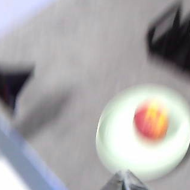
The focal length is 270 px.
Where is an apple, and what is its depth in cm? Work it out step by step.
Location: (152, 119)
Endpoints: (151, 101), (151, 140)
Apparent size = 140 - 101 = 39 px
True size ≈ 7.8 cm
Depth = focal length × true size / apparent size = 270 × 7.8 / 39 = 54.0 cm
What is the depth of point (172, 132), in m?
0.57
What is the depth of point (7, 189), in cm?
56.0
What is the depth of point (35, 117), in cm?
65.7
